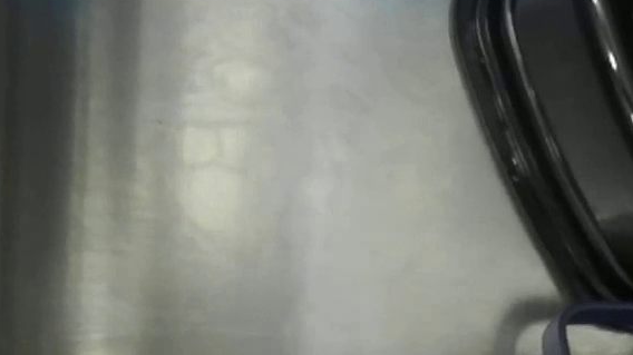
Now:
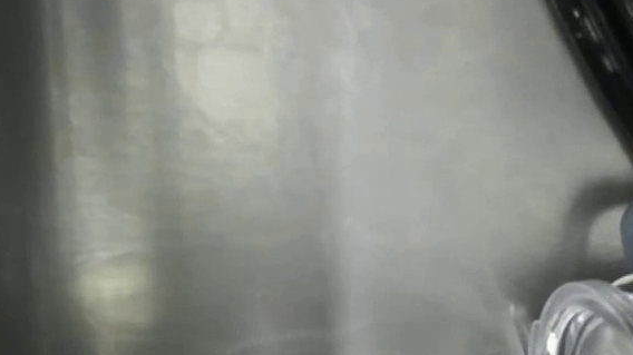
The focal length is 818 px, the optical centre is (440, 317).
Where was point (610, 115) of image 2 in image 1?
[538, 245]
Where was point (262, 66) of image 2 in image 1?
[249, 186]
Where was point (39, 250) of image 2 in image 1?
[42, 329]
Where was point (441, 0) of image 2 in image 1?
[404, 143]
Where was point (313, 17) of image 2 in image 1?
[296, 149]
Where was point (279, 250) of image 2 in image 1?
[249, 341]
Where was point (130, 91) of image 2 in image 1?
[136, 200]
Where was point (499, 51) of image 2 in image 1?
[449, 187]
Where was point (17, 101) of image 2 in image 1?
[38, 202]
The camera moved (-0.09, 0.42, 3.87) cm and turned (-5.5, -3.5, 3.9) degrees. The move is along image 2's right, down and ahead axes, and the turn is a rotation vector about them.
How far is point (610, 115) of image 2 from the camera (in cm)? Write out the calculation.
In image 1: (538, 245)
Lens distortion: small
Corrected for the turn = (538, 245) rotated by (5.5, 3.5, -3.9) degrees = (583, 156)
Shift in y = 156 − 115 = 41 px
Pixels from centre = 156 − 317 = -161 px
Depth = (focal length × move down − pixels from centre × move ahead) ÷ shift = (818 × 0.42 − (-161) × 3.87) ÷ 41 = (343.56 − (-623.07)) ÷ 41 = 966.63 ÷ 41 = 23.6 cm
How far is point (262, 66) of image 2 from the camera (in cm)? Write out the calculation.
In image 1: (249, 186)
Lens distortion: small
Corrected for the turn = (249, 186) rotated by (5.5, 3.5, -3.9) degrees = (287, 118)
Shift in y = 118 − 66 = 52 px
Pixels from centre = 118 − 317 = -199 px
Depth = (focal length × move down − pixels from centre × move ahead) ÷ shift = (818 × 0.42 − (-199) × 3.87) ÷ 52 = (343.56 − (-770.13)) ÷ 52 = 1113.69 ÷ 52 = 21.4 cm
